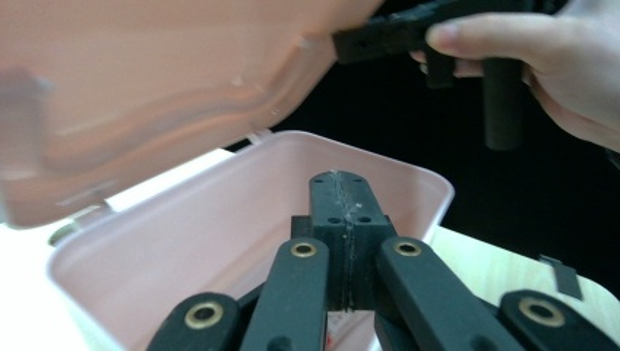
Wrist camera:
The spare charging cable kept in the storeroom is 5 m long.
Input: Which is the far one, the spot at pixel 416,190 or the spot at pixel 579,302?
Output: The spot at pixel 579,302
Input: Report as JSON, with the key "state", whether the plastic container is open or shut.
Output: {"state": "open"}
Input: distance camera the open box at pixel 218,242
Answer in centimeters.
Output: 26.5 centimetres
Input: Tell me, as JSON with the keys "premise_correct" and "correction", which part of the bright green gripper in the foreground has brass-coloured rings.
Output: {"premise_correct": false, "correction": "The gripper in the foreground is black, not bright green; the brass-coloured rings are at the joints of its linkage."}
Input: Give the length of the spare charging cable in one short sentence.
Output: The spare charging cable is 5 m long.
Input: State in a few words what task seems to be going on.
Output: Opening or closing a plastic box's lid
